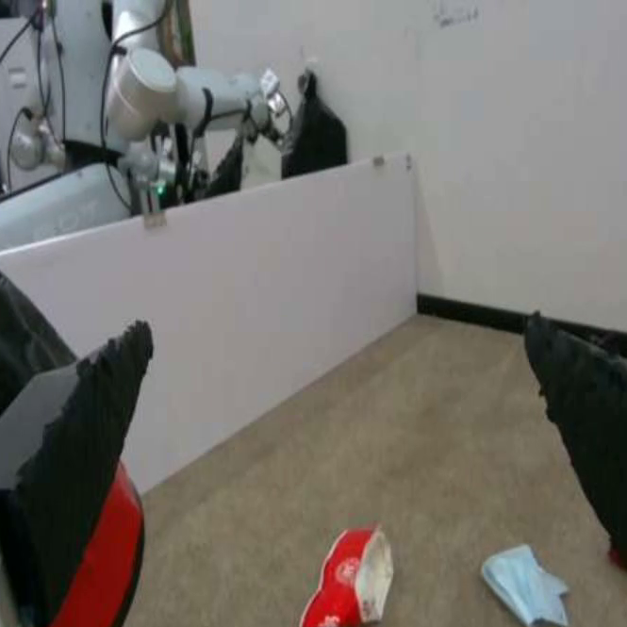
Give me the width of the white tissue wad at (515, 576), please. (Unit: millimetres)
Approximately 74mm
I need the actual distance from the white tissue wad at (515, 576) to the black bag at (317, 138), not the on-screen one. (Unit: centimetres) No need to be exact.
Approximately 129cm
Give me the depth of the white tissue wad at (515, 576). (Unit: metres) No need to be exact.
Approximately 0.64m
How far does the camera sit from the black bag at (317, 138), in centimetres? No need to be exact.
Approximately 163cm
